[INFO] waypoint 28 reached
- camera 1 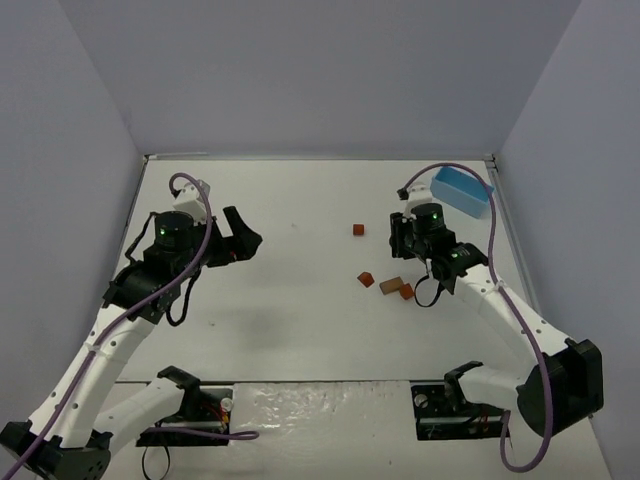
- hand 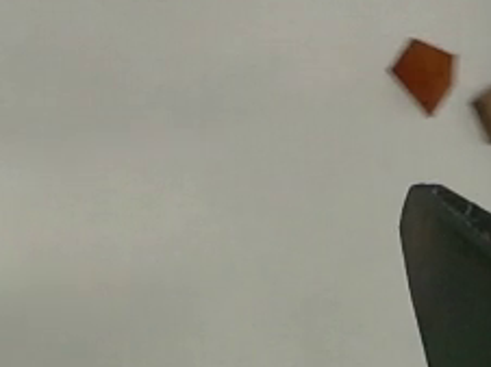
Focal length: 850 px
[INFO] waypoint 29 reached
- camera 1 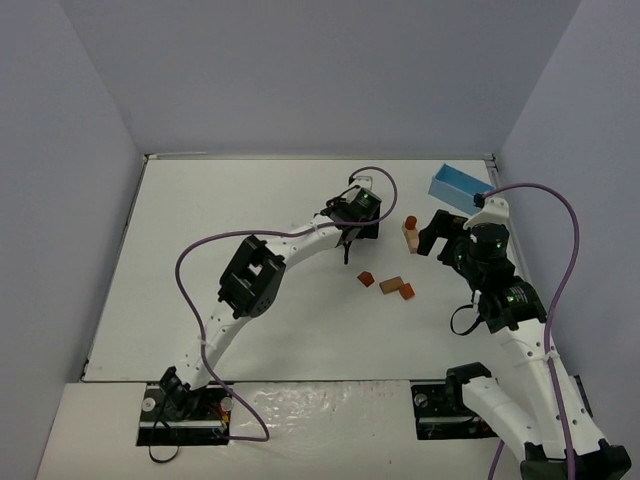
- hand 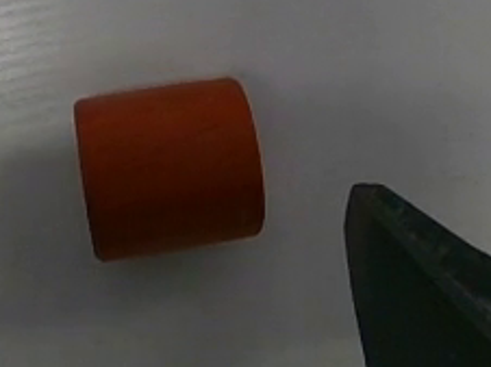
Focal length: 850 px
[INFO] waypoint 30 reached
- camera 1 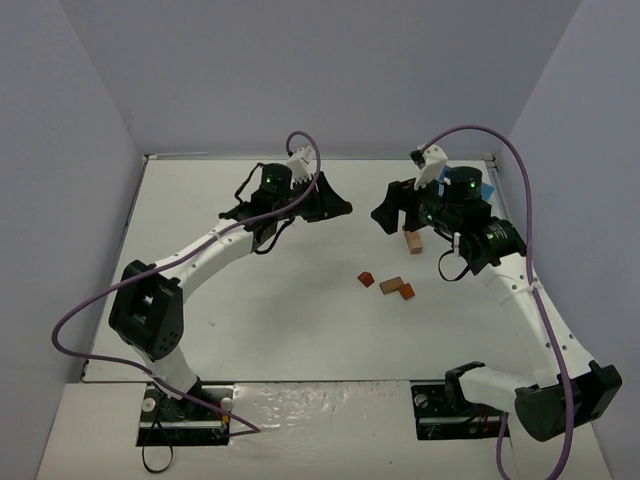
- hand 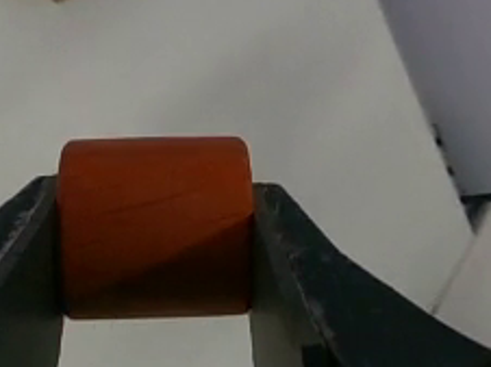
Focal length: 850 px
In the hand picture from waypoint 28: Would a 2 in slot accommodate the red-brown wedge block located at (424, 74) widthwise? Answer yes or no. yes
